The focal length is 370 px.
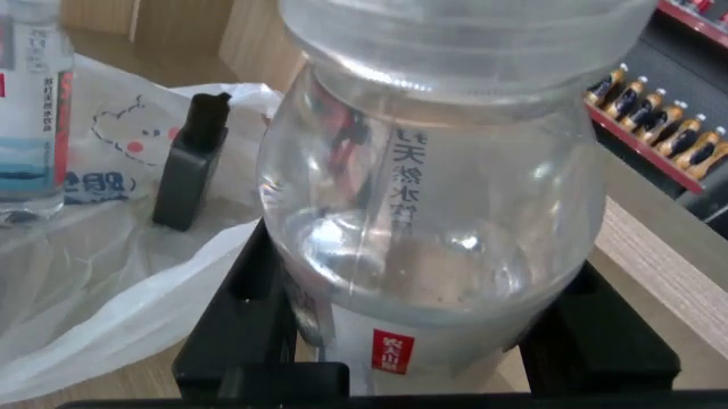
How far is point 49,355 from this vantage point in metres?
0.208

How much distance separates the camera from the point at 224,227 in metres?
0.394

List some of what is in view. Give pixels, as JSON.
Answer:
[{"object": "bottle", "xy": [432, 205]}]

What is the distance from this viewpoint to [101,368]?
23.4cm

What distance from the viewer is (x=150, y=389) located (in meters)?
0.244

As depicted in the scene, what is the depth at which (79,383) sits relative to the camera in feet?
0.752

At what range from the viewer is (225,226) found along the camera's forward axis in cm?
39.5

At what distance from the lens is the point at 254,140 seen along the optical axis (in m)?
0.396
